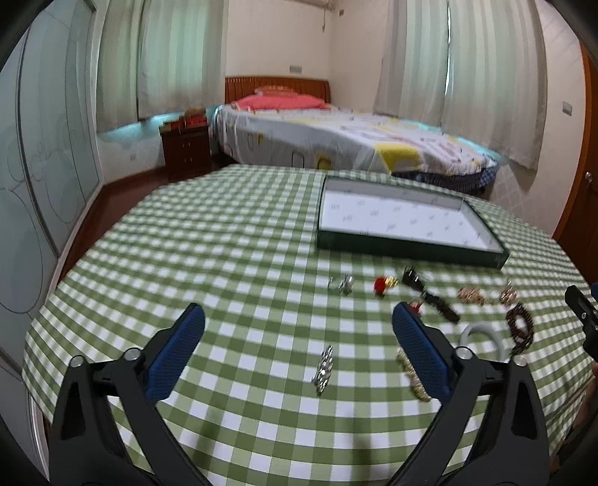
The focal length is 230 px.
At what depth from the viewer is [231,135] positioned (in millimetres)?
1617

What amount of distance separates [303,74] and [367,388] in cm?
304.8

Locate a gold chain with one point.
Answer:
(413, 378)

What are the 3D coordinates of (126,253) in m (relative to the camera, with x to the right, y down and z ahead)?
(-0.264, 0.018, 0.281)

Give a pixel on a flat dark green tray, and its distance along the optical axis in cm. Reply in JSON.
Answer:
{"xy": [407, 249], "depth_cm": 28.7}

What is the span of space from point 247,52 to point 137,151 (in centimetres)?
156.1

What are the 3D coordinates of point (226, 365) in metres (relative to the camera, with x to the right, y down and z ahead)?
(-0.063, 0.106, 0.171)

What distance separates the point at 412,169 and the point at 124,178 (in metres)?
2.514

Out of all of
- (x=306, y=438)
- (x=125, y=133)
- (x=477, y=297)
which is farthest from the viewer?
(x=125, y=133)

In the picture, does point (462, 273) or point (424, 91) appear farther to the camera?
point (424, 91)

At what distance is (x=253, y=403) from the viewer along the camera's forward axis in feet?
0.476

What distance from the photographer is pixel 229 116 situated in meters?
1.652

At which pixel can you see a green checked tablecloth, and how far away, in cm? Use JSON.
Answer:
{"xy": [232, 262], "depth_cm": 28.2}

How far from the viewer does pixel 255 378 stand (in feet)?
0.538

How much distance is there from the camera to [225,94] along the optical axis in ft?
6.345

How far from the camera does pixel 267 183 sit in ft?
1.608

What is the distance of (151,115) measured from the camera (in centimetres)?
160.3

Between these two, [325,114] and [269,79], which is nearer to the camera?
[325,114]

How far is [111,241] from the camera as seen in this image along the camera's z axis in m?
0.302

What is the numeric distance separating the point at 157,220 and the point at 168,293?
7.61 inches
